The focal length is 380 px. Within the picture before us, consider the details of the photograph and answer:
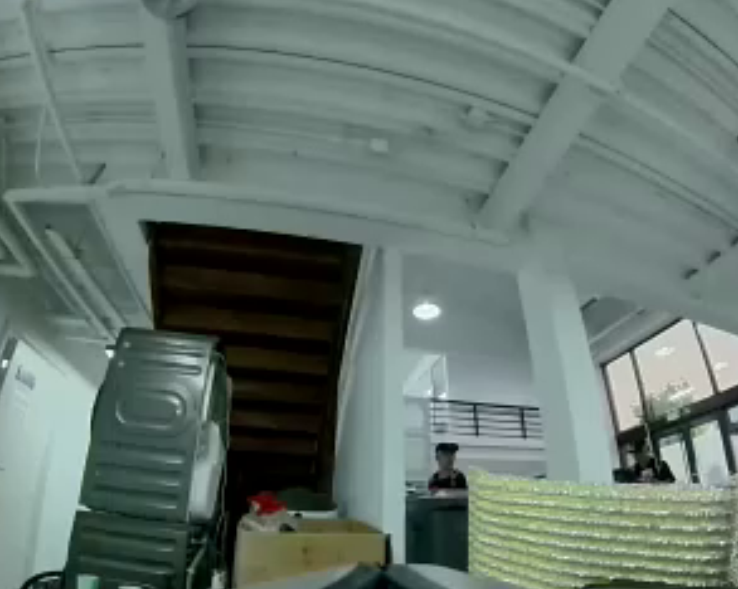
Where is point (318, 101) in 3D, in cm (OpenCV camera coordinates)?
(-23.2, -91.0, 175.2)

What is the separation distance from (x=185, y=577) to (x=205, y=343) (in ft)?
3.37

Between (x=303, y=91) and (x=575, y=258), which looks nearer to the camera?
(x=303, y=91)

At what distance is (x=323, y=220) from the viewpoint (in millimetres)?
2021

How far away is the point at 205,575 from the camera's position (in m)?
1.27

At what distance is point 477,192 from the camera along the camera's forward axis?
2.20 m

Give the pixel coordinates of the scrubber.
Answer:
[605,532]

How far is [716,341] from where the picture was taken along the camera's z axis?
3266 mm

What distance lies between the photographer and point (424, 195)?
2.14 metres

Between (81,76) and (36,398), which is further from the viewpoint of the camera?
(36,398)

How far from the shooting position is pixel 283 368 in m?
2.60

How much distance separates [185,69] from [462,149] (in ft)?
4.46

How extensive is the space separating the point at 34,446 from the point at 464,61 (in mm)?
4117

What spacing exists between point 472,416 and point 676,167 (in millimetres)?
2951

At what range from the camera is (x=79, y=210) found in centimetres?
200.8

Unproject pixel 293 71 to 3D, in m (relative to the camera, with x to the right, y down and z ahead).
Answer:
(-0.331, -1.005, 1.634)

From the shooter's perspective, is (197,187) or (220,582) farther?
(197,187)

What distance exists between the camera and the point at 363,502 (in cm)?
173.6
